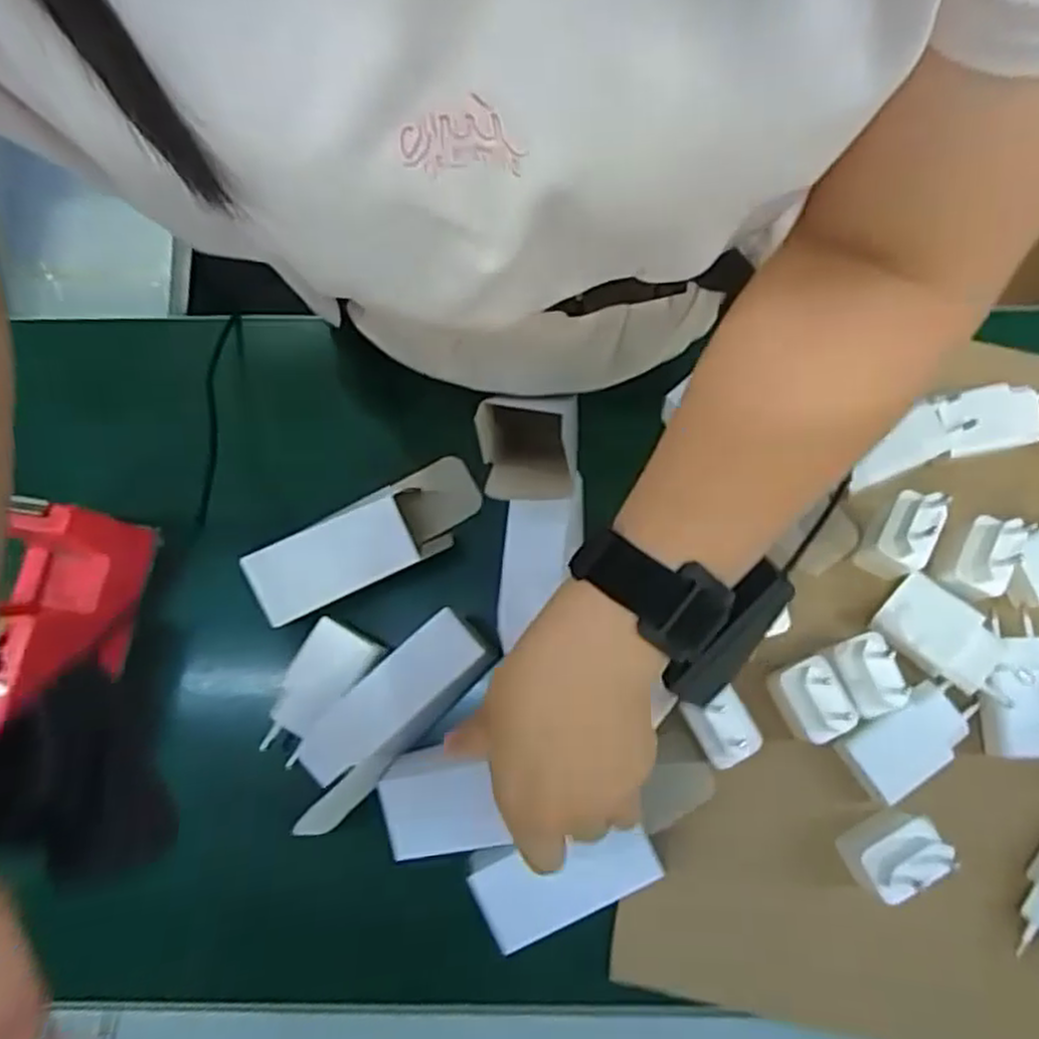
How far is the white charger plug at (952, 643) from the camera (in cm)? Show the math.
Opposite edges: (901, 583), (1014, 676)
Real size ≈ 8.1 cm
Size in the image = √((1014 − 901)² + (676 − 583)²) = 146 px
Focal length ≈ 740 px
Distance from the camera = focal length × real size / size in the image = 740 × 8.1 / 146 = 41.1 cm
